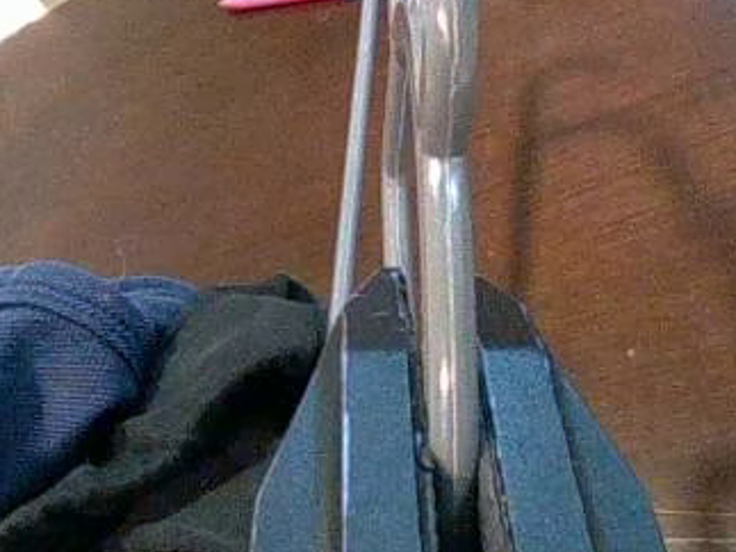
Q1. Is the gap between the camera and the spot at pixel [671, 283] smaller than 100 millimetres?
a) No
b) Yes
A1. a

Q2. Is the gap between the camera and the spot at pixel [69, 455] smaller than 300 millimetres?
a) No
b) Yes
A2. b

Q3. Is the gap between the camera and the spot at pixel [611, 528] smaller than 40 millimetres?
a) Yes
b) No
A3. b

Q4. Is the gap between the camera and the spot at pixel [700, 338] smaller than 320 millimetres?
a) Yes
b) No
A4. a

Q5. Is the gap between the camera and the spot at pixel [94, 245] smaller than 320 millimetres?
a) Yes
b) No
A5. b

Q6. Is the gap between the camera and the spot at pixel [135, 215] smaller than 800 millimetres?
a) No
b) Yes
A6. b

